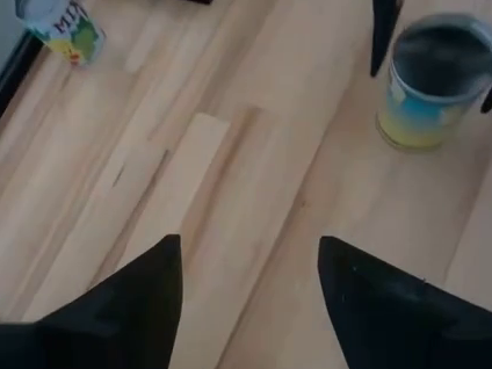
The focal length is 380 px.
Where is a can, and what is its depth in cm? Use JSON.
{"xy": [447, 51], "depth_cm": 25.8}
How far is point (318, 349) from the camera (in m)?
0.323
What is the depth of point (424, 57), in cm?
26.1
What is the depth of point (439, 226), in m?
0.322
